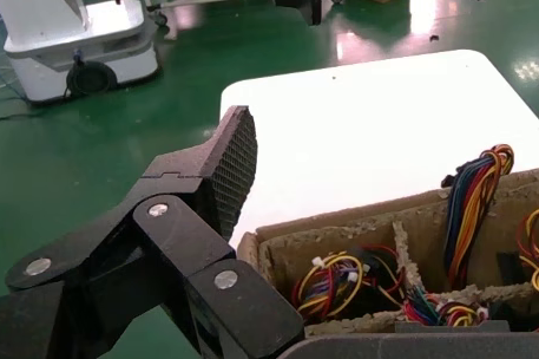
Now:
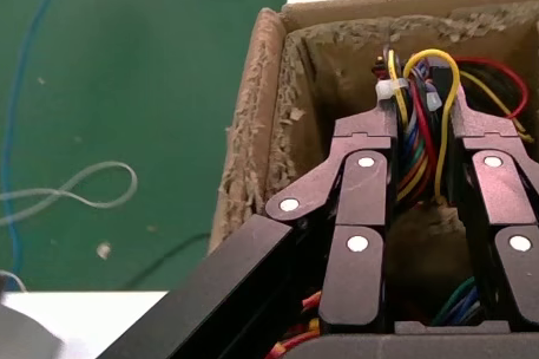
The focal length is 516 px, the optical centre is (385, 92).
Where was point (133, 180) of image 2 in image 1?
out of view
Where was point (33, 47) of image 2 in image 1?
out of view
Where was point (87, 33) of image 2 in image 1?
out of view
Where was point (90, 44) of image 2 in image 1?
out of view
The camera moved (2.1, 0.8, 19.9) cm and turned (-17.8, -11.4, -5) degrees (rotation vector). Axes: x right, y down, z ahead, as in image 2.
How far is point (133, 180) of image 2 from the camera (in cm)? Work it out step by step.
In image 1: out of view, so can't triangulate
Depth by eye ≈ 141.7 cm
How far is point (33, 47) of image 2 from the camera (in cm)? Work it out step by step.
In image 1: out of view, so can't triangulate
Depth by eye ≈ 183.8 cm
